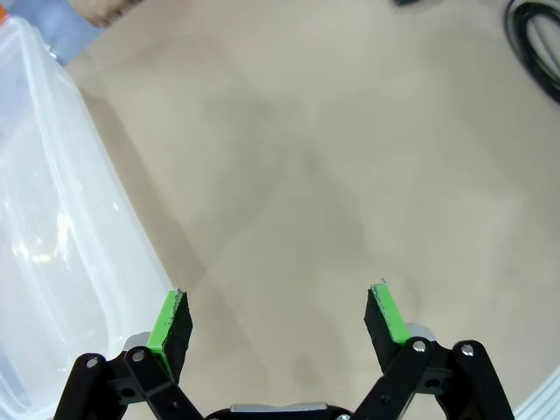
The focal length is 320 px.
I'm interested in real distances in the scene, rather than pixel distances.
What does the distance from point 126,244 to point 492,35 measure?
396mm

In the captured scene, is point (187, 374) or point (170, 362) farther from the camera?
point (187, 374)

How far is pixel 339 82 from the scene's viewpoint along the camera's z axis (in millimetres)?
255

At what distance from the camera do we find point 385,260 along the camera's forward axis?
0.781 feet

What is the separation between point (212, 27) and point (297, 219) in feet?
0.689

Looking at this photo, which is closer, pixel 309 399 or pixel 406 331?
pixel 406 331

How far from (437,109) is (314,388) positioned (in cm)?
25.9

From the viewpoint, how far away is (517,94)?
235 mm

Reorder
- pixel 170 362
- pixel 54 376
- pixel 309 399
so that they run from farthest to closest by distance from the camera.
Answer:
1. pixel 54 376
2. pixel 309 399
3. pixel 170 362

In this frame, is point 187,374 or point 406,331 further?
point 187,374

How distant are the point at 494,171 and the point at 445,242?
81 mm

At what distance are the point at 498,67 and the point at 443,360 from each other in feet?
0.974

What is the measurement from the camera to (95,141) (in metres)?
0.271

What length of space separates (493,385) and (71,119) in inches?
11.31

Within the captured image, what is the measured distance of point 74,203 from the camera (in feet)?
0.493

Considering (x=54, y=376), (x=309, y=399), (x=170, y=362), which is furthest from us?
(x=54, y=376)

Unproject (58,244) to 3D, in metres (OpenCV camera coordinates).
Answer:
(-0.223, 0.030, 0.266)

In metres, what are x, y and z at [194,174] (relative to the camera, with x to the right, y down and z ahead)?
(-0.072, -0.035, 0.262)

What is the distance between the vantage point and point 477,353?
0.279ft

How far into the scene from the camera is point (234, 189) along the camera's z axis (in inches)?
10.12

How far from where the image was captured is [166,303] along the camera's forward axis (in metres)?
0.124

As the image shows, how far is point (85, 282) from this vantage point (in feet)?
0.851

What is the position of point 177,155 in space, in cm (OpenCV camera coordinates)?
(-9.0, -5.3, 26.6)
